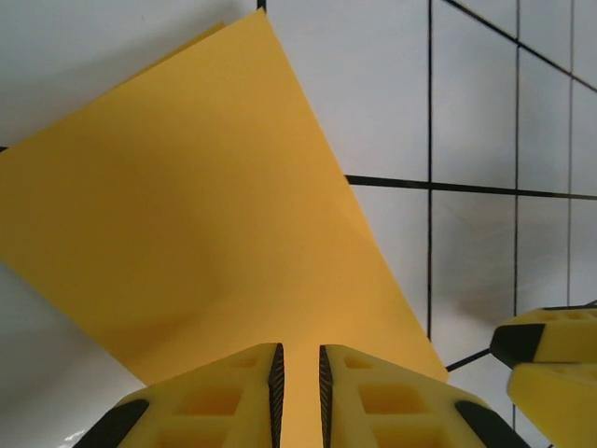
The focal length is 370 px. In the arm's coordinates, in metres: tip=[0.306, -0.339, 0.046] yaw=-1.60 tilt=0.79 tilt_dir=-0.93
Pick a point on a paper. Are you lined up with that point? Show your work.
Paper: at (187, 206)
Where the gripper would land if lowered straight down: (234, 329)
Error right in the image ≈ -0.016 m
Error up in the image ≈ 0.040 m
Image right, in the arm's axes = (cos(yaw), sin(yaw)) = (cos(-1.60), sin(-1.60)) = (-0.029, -1.000)
Image up, in the arm's axes = (-sin(yaw), cos(yaw)) = (1.000, -0.029)
Move = error right × image right + error up × image up = -0.016 × (-0.029, -1.000) + 0.040 × (1.000, -0.029) = (0.040, 0.015) m
Target = tip + move = (0.306, -0.339) + (0.040, 0.015) = (0.346, -0.324) m
Length of the move = √(0.040² + 0.015²) = 0.043 m
Lined up (within 0.02 m)? 0.043 ≥ 0.02, so no
